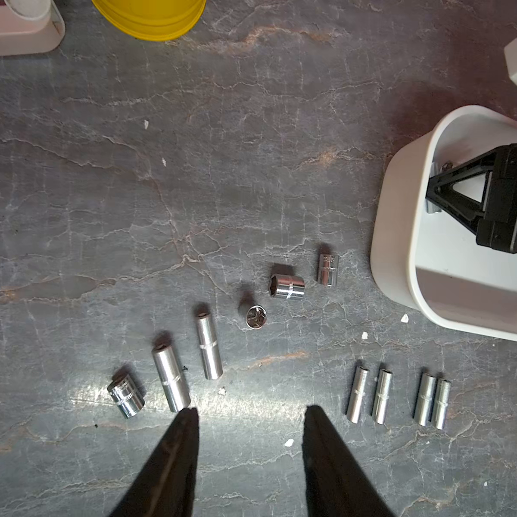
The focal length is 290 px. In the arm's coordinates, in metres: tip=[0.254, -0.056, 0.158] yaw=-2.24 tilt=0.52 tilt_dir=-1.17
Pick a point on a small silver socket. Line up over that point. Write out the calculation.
Small silver socket: pixel (431, 209)
Spot straight below the gripper: (203, 322)
Gap right in the picture ~ 0.229 m
Gap up in the picture ~ 0.092 m
Picture right, in the arm's axes = (cos(yaw), sin(yaw)) = (cos(-2.24), sin(-2.24)) = (-0.620, -0.784)
Picture up, in the arm's axes = (-sin(yaw), cos(yaw)) = (0.784, -0.620)
Move = gap right * picture right + gap up * picture up = 0.229 * (-0.620, -0.784) + 0.092 * (0.784, -0.620) = (-0.070, -0.237) m
Goal = tip + move = (0.254, -0.056) + (-0.070, -0.237) = (0.184, -0.293) m
Distance to move = sqrt((-0.070)**2 + (-0.237)**2) = 0.247 m
Lined up before moving (within 0.02 m)? 0.247 >= 0.02, so no
